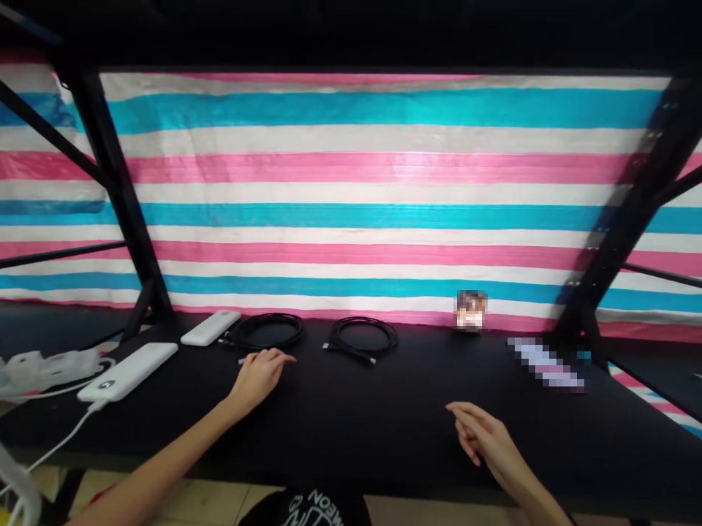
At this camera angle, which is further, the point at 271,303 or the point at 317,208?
the point at 271,303

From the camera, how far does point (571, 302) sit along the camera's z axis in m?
0.609

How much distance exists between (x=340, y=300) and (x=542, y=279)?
1.754 ft

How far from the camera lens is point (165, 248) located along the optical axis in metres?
0.607

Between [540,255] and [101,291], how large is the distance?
124.2 centimetres

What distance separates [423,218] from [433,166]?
0.464 feet

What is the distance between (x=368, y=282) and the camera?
0.628 meters

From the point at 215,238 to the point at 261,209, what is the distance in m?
0.168

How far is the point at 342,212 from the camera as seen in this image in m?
0.532

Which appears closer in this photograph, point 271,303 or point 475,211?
point 475,211

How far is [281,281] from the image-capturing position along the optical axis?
63.4 cm

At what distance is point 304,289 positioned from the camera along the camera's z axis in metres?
0.641

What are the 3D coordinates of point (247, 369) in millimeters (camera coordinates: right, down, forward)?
(-176, 240, 386)

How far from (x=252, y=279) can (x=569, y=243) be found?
80.7cm

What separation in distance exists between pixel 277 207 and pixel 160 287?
0.468m

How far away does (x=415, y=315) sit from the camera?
64.1cm

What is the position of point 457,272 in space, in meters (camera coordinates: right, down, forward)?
(0.282, 0.034, 0.607)

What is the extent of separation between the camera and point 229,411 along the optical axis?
32.1 cm

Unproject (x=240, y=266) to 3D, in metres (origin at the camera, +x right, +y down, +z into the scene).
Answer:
(-0.298, 0.014, 0.614)

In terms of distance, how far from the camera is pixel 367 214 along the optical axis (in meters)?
0.534

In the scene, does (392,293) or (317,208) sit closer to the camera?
(317,208)
